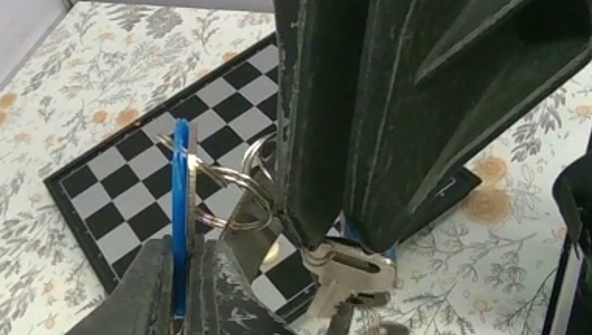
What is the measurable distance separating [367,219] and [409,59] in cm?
3.2

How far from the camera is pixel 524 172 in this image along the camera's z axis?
2.013 ft

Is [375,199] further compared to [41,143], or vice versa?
[41,143]

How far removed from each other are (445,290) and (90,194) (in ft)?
1.179

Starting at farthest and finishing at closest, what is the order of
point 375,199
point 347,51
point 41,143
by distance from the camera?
point 41,143, point 347,51, point 375,199

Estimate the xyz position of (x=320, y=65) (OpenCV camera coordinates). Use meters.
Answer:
(0.005, -0.023, 0.151)

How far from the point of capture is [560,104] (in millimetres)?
656

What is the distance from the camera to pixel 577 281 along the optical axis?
1.763 feet

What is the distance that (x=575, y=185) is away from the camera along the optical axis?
1.440ft

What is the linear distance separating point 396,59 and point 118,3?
0.882 metres

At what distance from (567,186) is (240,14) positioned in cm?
52.6

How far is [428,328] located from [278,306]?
117mm

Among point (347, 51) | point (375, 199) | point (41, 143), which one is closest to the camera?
point (375, 199)

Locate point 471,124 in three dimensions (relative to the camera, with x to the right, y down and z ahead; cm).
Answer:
(3.7, -0.9, 15.2)

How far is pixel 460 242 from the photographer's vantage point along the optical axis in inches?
22.85

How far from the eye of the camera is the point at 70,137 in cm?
77.3

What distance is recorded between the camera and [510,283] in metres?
0.549

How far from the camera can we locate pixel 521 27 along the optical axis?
16.0 centimetres

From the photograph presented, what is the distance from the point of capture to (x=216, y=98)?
730mm

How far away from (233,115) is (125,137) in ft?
0.410

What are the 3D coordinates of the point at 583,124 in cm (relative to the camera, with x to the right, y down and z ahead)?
(25.3, -3.8, 63.6)

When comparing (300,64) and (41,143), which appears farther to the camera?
(41,143)
